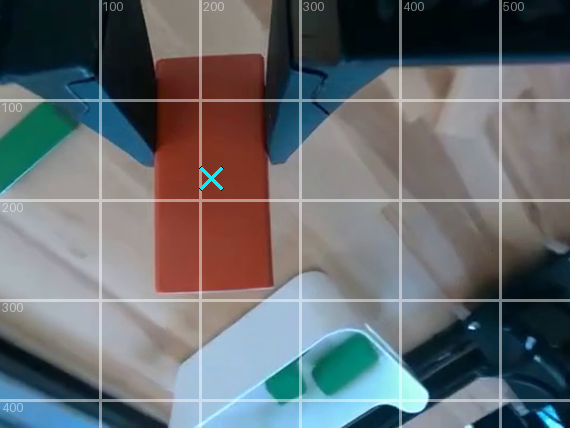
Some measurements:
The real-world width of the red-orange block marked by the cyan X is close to 0.03m.
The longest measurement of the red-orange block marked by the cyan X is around 0.06m.
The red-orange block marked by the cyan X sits 0.09m from the camera.
